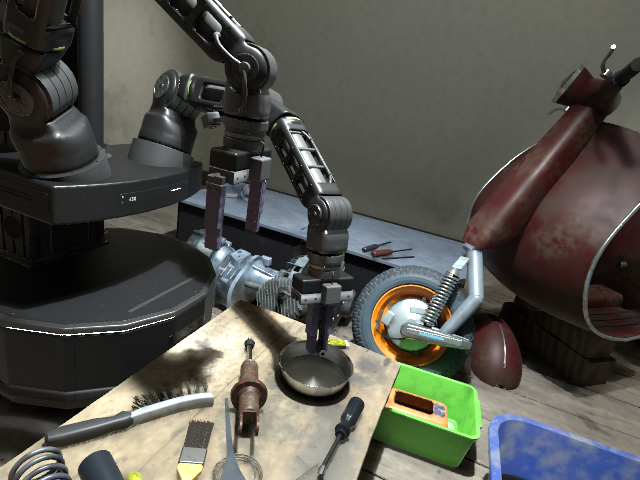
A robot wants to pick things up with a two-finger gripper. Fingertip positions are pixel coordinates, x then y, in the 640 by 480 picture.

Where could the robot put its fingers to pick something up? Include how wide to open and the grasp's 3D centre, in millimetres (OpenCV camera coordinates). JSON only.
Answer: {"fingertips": [[323, 429], [360, 439]], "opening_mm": 64, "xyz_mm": [37, 331, 729]}

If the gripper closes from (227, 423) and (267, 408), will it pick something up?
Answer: Yes

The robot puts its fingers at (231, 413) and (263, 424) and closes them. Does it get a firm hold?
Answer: Yes

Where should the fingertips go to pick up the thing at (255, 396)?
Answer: [[231, 418], [263, 418]]

